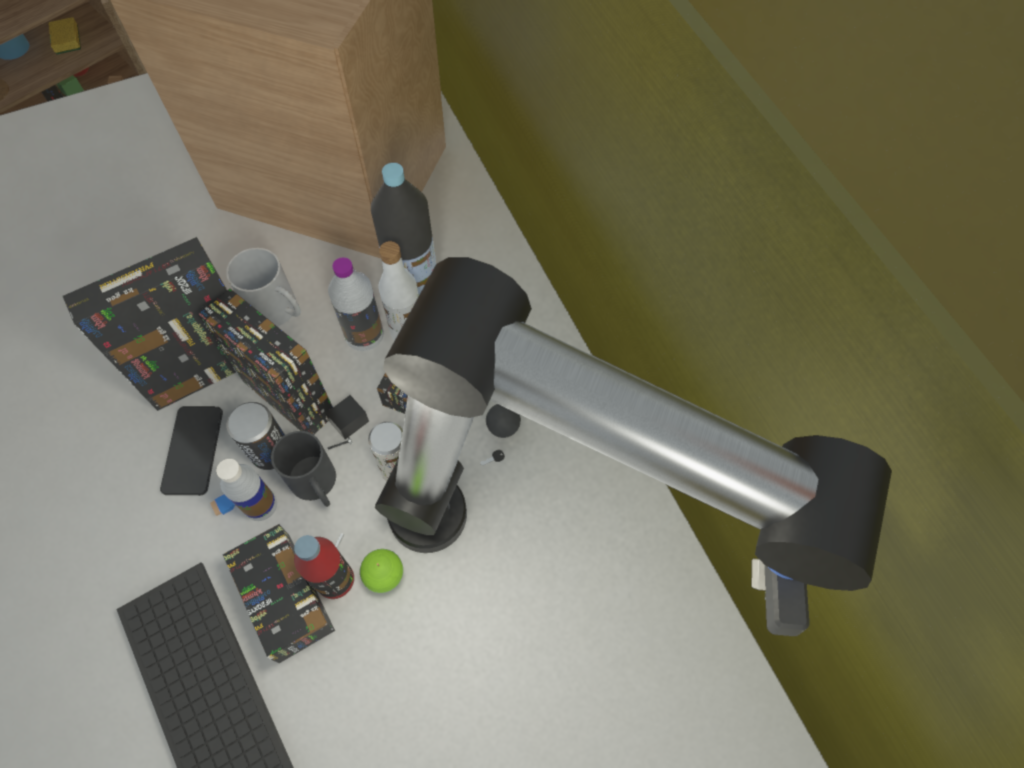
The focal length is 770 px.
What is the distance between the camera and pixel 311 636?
107.3 centimetres

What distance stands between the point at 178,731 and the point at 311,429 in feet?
1.510

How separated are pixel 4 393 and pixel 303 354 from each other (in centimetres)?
59.3

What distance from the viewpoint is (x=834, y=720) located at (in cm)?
118.3

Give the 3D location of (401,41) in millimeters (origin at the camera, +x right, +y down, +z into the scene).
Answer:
(-170, -528, 1187)

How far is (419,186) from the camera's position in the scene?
146.4cm

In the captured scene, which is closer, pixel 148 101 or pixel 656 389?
pixel 656 389

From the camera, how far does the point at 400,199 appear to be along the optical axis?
1.130 metres

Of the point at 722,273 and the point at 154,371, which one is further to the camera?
the point at 154,371

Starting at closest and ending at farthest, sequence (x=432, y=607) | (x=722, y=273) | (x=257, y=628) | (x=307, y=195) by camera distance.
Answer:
1. (x=722, y=273)
2. (x=257, y=628)
3. (x=432, y=607)
4. (x=307, y=195)

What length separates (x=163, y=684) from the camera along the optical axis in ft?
3.499

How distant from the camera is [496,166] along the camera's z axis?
176.2 centimetres

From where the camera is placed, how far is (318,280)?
54.84 inches

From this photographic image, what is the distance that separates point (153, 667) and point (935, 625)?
3.287 feet

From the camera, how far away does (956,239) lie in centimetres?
245.6

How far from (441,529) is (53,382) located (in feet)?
2.350

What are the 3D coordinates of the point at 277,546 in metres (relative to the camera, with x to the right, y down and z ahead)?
(-0.337, 0.234, 1.109)
